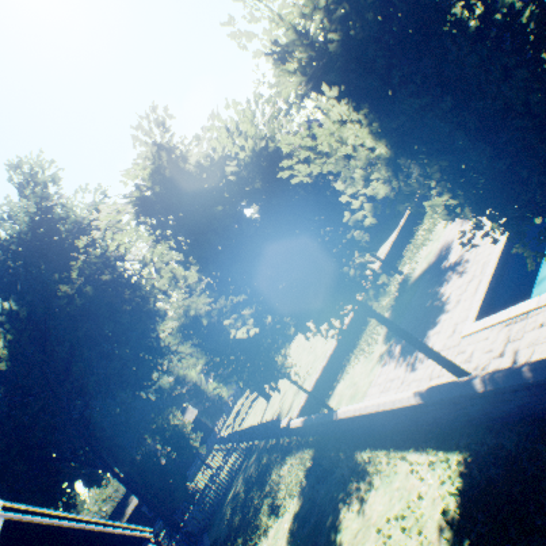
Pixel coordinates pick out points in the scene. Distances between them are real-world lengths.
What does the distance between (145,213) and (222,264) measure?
2.14 m

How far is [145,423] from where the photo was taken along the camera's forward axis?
78199 millimetres

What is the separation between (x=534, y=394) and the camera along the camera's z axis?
664cm

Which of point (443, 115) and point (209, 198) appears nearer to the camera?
point (443, 115)

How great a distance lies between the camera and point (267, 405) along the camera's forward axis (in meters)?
37.1

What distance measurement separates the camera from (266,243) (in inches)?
349

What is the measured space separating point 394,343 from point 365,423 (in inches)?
155

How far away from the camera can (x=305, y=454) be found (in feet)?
57.7

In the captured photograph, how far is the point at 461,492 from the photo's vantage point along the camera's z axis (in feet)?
25.7

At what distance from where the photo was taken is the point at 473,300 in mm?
11762

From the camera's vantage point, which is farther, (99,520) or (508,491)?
(99,520)

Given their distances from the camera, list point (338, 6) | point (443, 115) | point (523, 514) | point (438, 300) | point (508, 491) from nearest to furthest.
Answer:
point (443, 115)
point (338, 6)
point (523, 514)
point (508, 491)
point (438, 300)

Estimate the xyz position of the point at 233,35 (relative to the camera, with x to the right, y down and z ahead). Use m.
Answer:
(-0.46, -2.77, 4.67)

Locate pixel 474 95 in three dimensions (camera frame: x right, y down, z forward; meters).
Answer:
(1.71, -1.53, 3.65)

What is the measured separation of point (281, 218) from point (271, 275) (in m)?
1.83

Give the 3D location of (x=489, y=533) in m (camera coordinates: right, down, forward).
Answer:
(2.87, 3.41, 6.70)

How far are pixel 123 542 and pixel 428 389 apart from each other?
7960 mm

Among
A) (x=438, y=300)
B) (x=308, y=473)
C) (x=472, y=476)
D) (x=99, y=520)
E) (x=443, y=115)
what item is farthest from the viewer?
(x=308, y=473)

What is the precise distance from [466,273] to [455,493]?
23.0ft

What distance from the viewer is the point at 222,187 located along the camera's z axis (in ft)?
31.2

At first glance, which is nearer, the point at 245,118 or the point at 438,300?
the point at 245,118

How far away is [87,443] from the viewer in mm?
30097

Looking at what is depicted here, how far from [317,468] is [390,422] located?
534 centimetres
